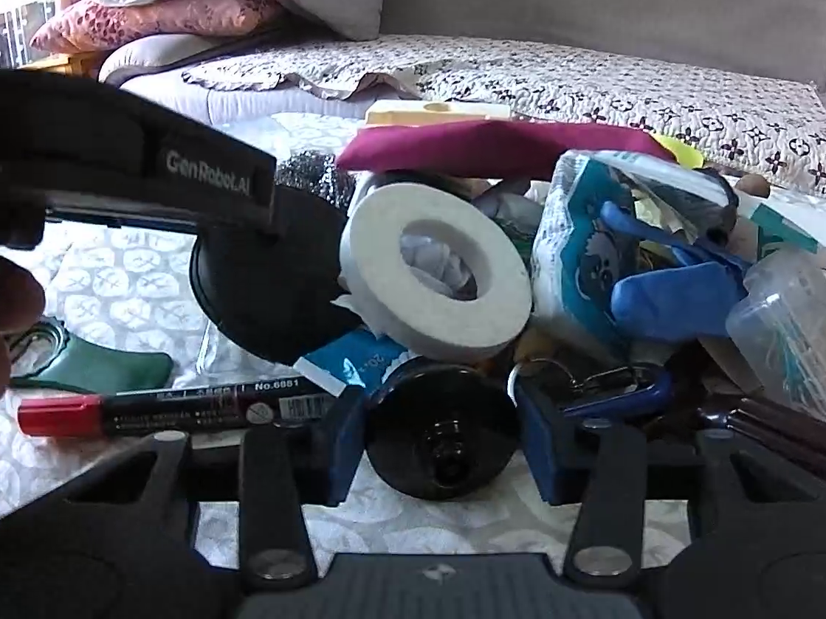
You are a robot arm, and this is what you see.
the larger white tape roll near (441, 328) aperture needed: 2.0 in
